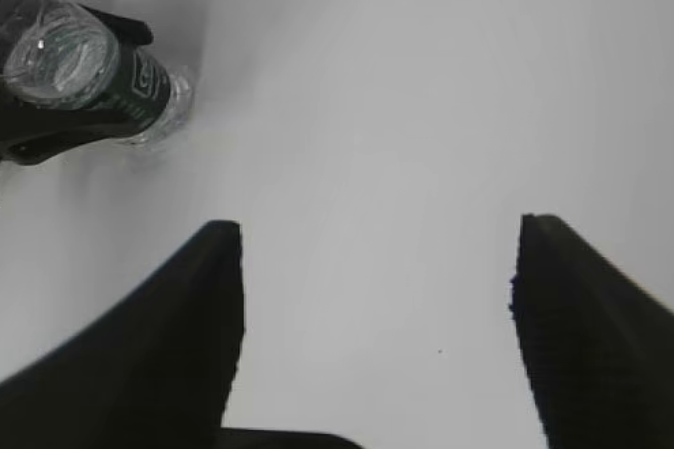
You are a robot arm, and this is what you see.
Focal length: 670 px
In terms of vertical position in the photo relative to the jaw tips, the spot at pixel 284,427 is further down.
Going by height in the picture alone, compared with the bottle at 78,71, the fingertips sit lower.
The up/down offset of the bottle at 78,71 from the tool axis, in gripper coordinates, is 4.5 centimeters down.
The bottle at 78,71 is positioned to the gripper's left.
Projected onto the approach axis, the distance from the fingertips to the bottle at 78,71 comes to 23.5 centimeters.
